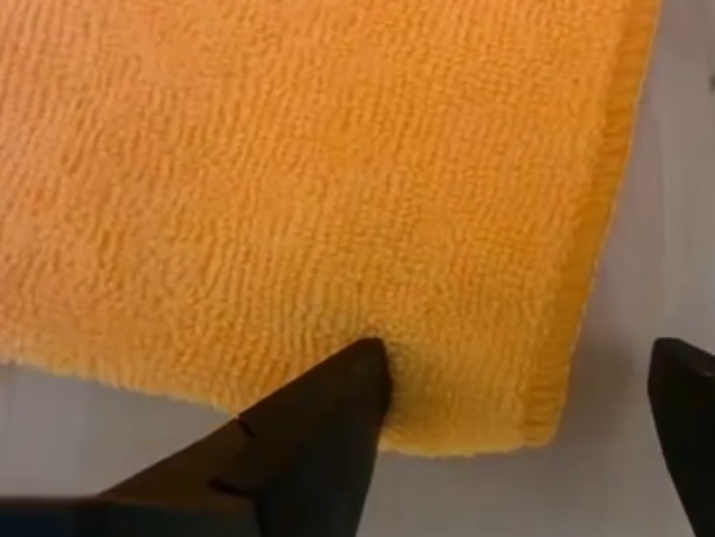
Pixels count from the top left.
Q: Are the camera and the spot at (522, 216) less than 40 millimeters apart? (yes/no)
A: No.
Q: depth of the spot at (76, 410)
Answer in a sentence.
A: That's 105 millimeters.
Q: What's the spatial distance between the spot at (76, 410) and the spot at (130, 318)? Answer in a sentence.
A: They're about 16 millimeters apart.
Q: camera to the spot at (140, 247) distance pls
Tell me briefly.
A: 105 millimeters, roughly.
Q: Estimate how far from the lens the spot at (130, 270) is. Answer in a sentence.
A: Its depth is about 104 millimeters.
Q: Between the spot at (522, 216) and the spot at (256, 241), how far is it? Tell me briefly.
A: Just about 43 millimeters.
Q: Checking: how far is the spot at (256, 241) from my camera right now? Answer in a sentence.
A: I'd estimate 103 millimeters.
Q: How far is the spot at (130, 318) from where the picture was taken? Tell me briefly.
A: Depth: 104 millimeters.
